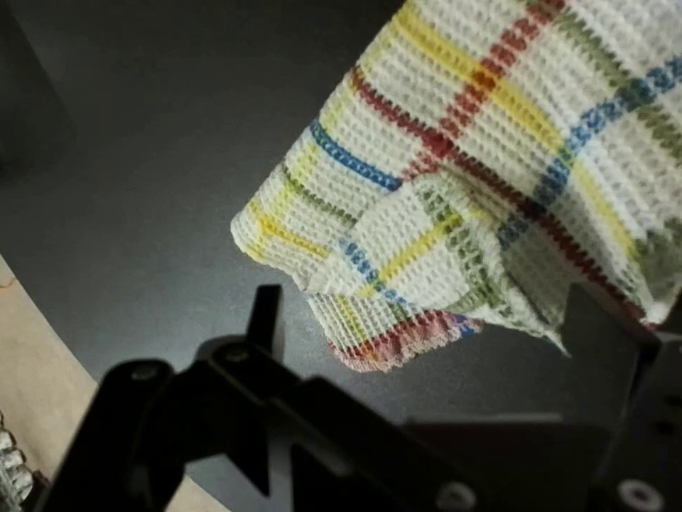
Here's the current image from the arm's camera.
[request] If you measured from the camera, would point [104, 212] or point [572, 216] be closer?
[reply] point [572, 216]
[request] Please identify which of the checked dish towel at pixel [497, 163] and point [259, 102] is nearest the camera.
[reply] checked dish towel at pixel [497, 163]
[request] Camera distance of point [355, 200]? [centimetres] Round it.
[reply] 23
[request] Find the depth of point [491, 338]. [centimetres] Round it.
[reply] 23
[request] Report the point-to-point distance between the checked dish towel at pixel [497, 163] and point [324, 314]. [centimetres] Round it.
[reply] 13
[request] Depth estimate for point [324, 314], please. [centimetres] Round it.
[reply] 28
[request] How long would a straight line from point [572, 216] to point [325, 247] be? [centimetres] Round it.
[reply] 11
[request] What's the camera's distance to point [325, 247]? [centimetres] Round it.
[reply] 26
